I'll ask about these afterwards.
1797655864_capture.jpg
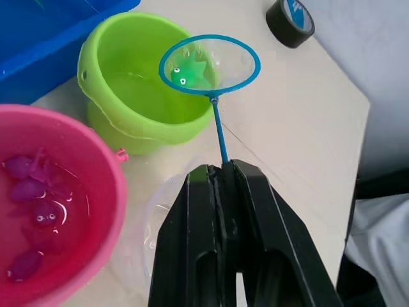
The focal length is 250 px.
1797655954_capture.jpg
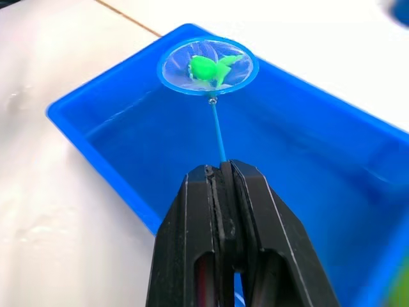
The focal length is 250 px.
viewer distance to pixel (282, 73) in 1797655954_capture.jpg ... 0.239 m
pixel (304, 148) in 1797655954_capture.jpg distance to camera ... 0.243 m
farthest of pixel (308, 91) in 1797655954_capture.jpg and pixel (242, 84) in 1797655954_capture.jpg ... Pixel (308, 91) in 1797655954_capture.jpg
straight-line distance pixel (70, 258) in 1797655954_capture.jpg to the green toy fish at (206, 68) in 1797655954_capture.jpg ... 0.203 m
